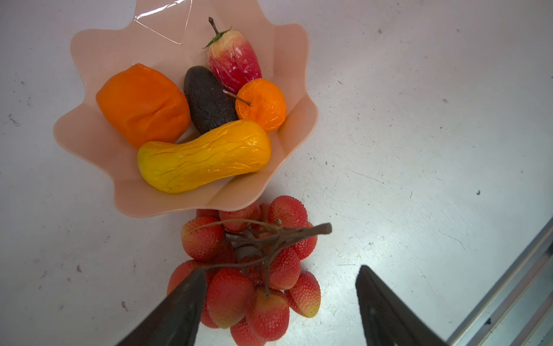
> aligned with the strawberry within 4.3cm? Answer yes or no.
No.
> aligned with the yellow gourd within 3cm? Answer yes or no.
No.
> aligned with the tangerine within 3cm? Answer yes or no.
No.
> how far is the yellow gourd in front of gripper along the direction its pointing
Approx. 9.5cm.
> Is the dark avocado positioned to the left or right of the gripper in this frame?
Left.
> To line the hand up with the pale pink fruit bowl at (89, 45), how far left or right, and how far up or down?
19.5cm left, 10.6cm up.
> Compute the up-down displacement of the dark avocado from the gripper's pointing axis in the tool frame.
5.9cm up.
> if the hand moves 6cm straight ahead, does it still fall short of the tangerine
Answer yes or no.
Yes.
